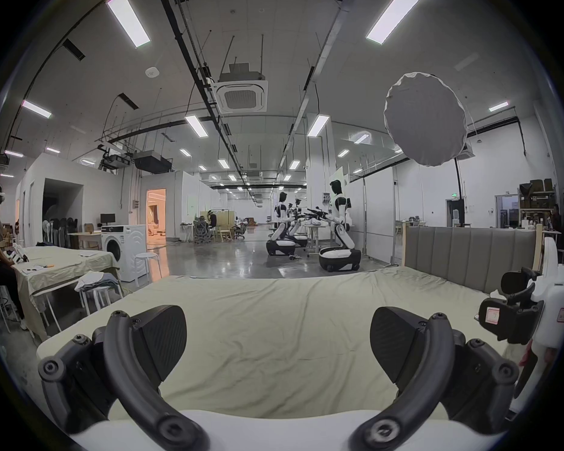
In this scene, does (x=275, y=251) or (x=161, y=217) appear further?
(x=161, y=217)

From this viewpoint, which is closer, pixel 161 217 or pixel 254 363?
pixel 254 363

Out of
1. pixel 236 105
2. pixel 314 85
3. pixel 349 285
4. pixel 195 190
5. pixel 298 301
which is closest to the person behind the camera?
pixel 298 301

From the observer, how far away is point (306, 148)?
6600 mm

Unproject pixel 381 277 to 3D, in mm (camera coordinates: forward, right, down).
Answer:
(1046, 700, 365)

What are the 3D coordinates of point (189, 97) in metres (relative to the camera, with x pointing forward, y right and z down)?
(4.147, -3.076, -4.316)

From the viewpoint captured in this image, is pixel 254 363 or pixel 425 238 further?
pixel 425 238

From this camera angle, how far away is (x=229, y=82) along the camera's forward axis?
220.1 centimetres

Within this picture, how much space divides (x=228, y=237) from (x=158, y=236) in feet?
11.148

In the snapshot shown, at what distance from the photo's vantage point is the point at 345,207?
2709 millimetres

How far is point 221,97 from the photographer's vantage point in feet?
8.444

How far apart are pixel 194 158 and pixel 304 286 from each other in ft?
31.574

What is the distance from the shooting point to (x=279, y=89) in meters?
4.606

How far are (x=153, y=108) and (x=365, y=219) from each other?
308.83 inches

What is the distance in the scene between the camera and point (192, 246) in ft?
18.645

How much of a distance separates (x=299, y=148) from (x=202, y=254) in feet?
20.407

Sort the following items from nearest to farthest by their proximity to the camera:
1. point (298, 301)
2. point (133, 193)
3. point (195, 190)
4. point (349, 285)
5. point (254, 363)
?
point (254, 363), point (298, 301), point (349, 285), point (133, 193), point (195, 190)

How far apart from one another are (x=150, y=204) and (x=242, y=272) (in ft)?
22.136

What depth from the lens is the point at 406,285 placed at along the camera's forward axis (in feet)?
2.765

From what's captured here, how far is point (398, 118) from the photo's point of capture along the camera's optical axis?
3.694ft

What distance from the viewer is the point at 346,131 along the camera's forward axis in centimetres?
709.0

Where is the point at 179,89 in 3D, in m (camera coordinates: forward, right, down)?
(3.668, -3.255, -4.375)

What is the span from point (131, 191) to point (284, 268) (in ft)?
23.896
